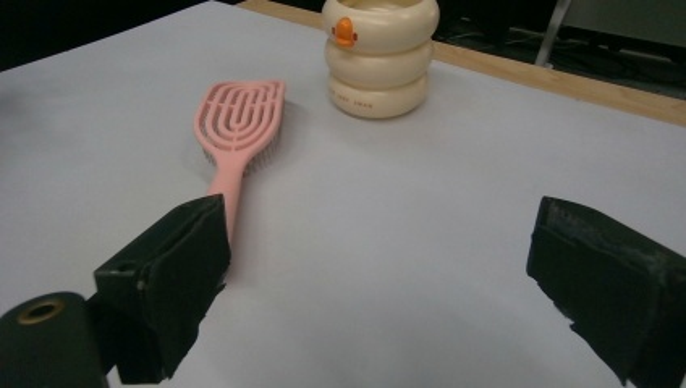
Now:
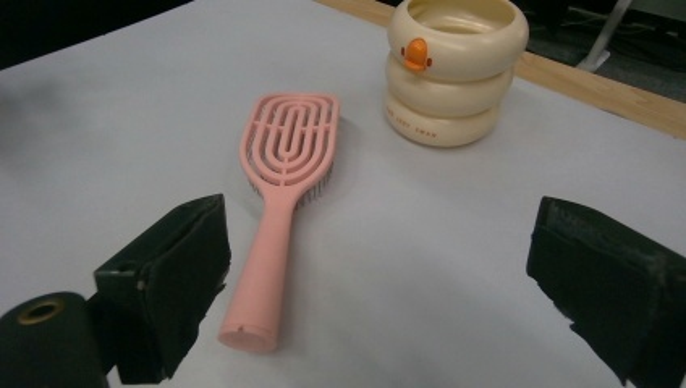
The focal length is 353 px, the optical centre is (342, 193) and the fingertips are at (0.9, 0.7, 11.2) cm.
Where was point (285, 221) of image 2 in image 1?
[234, 179]
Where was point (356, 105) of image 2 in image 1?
[304, 93]
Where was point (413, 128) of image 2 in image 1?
[352, 102]
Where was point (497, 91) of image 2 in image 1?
[419, 62]
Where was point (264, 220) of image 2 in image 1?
[215, 180]
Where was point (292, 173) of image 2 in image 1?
[241, 140]
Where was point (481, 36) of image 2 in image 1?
[397, 12]
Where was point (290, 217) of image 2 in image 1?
[240, 176]
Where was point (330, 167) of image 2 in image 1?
[277, 135]
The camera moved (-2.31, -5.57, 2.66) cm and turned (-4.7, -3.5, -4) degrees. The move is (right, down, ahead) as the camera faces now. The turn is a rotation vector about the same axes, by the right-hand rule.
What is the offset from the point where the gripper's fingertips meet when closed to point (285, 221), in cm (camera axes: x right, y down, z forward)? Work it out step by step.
Same point in image 1: (234, 179)
Lens distortion: small
With the camera's turn undone = (234, 179) rotated by (4.7, 3.5, 4) degrees = (259, 144)
Shift in y = 144 - 221 = -77 px
Pixels from centre = 144 - 193 = -49 px
Depth = (focal length × move down - pixels from centre × move ahead) / shift = (353 × (-5.57) - (-49) × 2.66) / (-77) = (-1966.21 - (-130.34)) / (-77) = -1835.87 / (-77) = 23.8 cm
Right of the camera = (x - centre x) × depth / focal length = (285 - 342) × 23.8 / 353 = -3.8 cm
Down from the camera = (y - centre y) × depth / focal length = (221 - 193) × 23.8 / 353 = 1.9 cm
Offset = (right, down, depth) - fingertips = (-3.8, 1.9, 23.8) - (0.9, 0.7, 11.2) = (-4.7, 1.2, 12.6) cm
Is that point where the fingertips would close? no
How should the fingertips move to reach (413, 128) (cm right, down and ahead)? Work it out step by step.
Same point in image 1: (352, 102)
Lens distortion: small
With the camera's turn undone = (352, 102) rotated by (4.7, 3.5, 4) degrees = (382, 72)
Shift in y = 72 - 128 = -56 px
Pixels from centre = 72 - 193 = -121 px
Depth = (focal length × move down - pixels from centre × move ahead) / shift = (353 × (-5.57) - (-121) × 2.66) / (-56) = (-1966.21 - (-321.86)) / (-56) = -1644.35 / (-56) = 29.4 cm
Right of the camera = (x - centre x) × depth / focal length = (413 - 342) × 29.4 / 353 = 5.9 cm
Down from the camera = (y - centre y) × depth / focal length = (128 - 193) × 29.4 / 353 = -5.4 cm
Offset = (right, down, depth) - fingertips = (5.9, -5.4, 29.4) - (0.9, 0.7, 11.2) = (5.0, -6.1, 18.2) cm
Is that point where the fingertips would close? no
